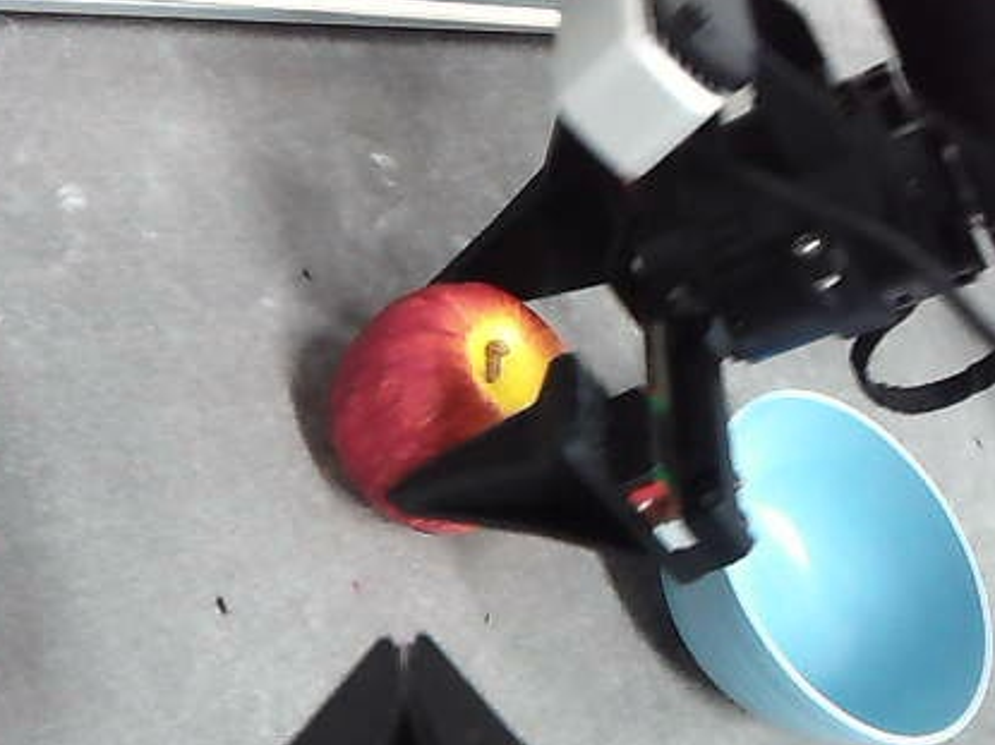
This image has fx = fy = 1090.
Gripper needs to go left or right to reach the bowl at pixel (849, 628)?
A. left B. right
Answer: B. right
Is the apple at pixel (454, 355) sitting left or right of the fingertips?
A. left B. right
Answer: B. right
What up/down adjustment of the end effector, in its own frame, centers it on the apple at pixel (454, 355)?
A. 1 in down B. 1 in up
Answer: A. 1 in down
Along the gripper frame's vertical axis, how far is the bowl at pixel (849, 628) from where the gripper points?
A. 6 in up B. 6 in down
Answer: B. 6 in down
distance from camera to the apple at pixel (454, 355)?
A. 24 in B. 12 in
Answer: B. 12 in
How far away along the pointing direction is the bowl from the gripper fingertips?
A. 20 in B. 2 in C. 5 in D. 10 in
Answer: D. 10 in
